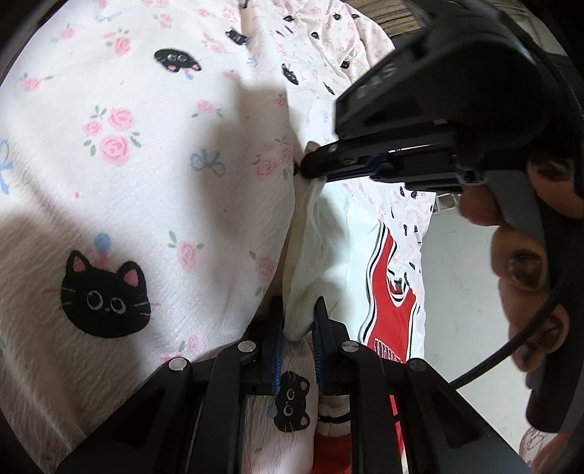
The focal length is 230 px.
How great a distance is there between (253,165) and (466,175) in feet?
0.342

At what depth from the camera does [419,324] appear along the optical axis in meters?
0.504

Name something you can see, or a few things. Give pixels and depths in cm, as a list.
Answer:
- white garment (329, 233): 15.2 cm

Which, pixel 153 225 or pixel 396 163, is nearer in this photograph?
pixel 153 225

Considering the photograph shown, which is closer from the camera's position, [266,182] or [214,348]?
[214,348]

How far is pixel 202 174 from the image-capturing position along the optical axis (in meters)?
0.085

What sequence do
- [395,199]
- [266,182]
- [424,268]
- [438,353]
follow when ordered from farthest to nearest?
1. [424,268]
2. [438,353]
3. [395,199]
4. [266,182]

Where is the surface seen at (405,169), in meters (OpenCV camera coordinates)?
(0.068, -0.047, 0.118)

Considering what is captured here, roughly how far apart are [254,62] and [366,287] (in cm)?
22.2

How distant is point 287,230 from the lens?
0.377 feet

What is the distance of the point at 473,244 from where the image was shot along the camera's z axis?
1.357m

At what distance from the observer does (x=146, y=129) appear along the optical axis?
6.5cm

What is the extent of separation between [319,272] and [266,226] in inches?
1.87

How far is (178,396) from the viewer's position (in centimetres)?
4.8

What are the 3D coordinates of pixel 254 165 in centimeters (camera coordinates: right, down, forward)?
(-2.0, -4.2, 11.0)

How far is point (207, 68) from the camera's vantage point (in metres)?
0.100

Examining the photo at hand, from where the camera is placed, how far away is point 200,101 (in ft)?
0.295

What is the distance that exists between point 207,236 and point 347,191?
0.584ft
